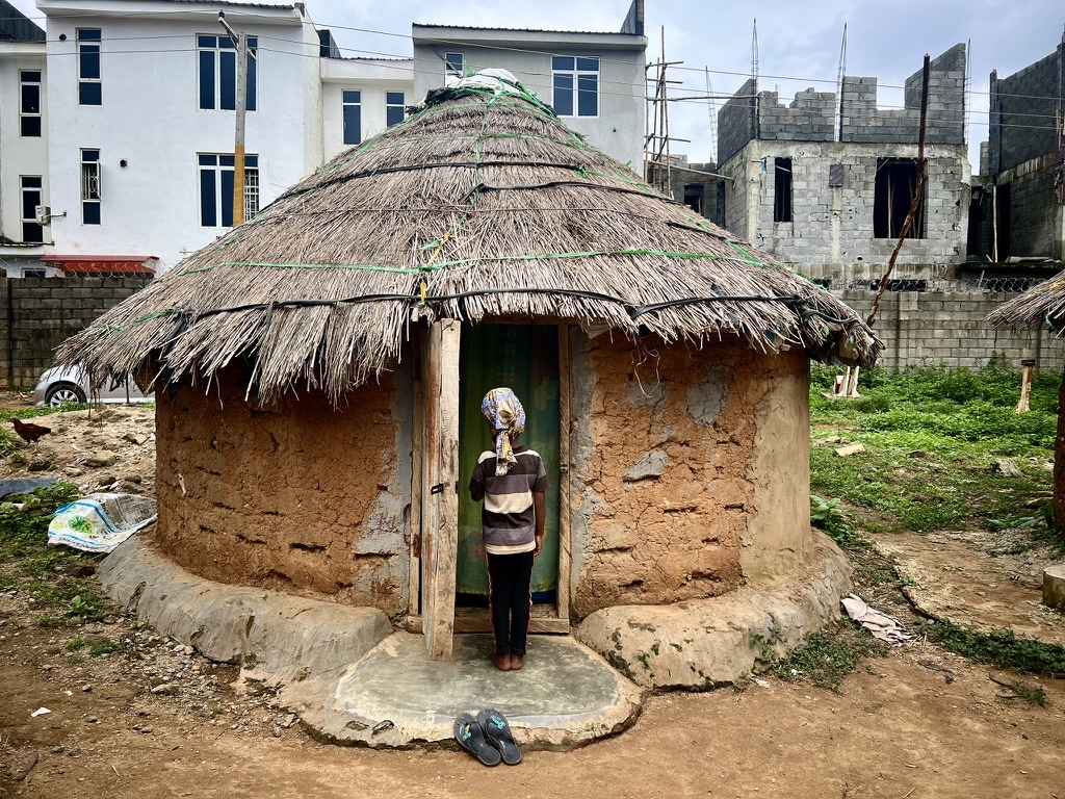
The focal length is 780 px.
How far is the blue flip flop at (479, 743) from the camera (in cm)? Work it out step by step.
Endpoints: (458, 716), (492, 766)
Real span ~ 27.4 cm
Apparent span = sqrt((492 - 458)**2 + (766 - 716)**2) = 60 px
Depth = focal length * real span / apparent span = 780 * 27.4 / 60 = 356.2 cm
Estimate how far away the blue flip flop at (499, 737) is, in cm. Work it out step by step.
Endpoints: (487, 708), (512, 765)
Real span ~ 28.5 cm
Apparent span = sqrt((512 - 487)**2 + (765 - 708)**2) = 62 px
Depth = focal length * real span / apparent span = 780 * 28.5 / 62 = 358.5 cm
